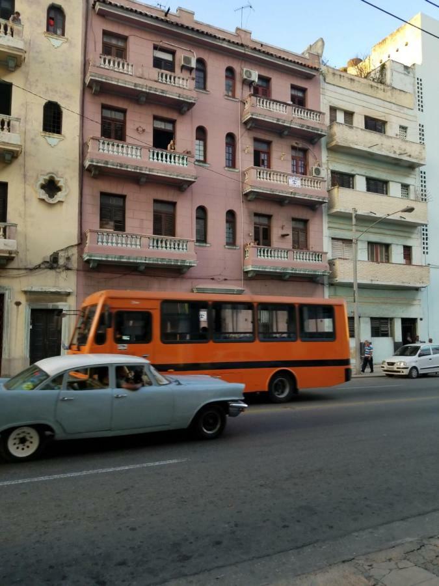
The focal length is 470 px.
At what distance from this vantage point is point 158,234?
22.3 meters

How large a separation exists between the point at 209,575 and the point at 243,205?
2187cm

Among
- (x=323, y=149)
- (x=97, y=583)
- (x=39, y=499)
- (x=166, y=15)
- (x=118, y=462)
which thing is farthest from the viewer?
(x=323, y=149)

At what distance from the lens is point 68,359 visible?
7.47 meters

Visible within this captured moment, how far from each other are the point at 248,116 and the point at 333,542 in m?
22.9

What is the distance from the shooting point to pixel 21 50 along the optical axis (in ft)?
61.6

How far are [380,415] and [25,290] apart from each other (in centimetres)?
1435

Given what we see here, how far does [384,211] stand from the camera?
28469mm

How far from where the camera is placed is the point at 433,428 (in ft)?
30.7

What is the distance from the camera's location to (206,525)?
4621 millimetres

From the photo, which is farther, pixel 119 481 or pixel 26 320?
pixel 26 320

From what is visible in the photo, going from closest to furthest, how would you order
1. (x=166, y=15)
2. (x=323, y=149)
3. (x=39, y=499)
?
(x=39, y=499), (x=166, y=15), (x=323, y=149)

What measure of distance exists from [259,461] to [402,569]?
3.16 metres

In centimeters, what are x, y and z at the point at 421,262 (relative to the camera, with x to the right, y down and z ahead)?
(1319, -197, 3066)

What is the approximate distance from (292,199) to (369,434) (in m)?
18.4

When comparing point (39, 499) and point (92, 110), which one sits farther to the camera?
point (92, 110)

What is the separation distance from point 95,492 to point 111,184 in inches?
691

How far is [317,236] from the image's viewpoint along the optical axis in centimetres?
2656

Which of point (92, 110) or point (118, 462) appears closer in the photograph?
point (118, 462)

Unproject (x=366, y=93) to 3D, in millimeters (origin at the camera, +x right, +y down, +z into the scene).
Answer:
(9188, -12461, 29391)

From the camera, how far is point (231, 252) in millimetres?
23891

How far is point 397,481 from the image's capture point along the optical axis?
19.7ft

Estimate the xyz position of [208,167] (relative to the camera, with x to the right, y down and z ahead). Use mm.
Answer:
(-557, -6308, 23688)
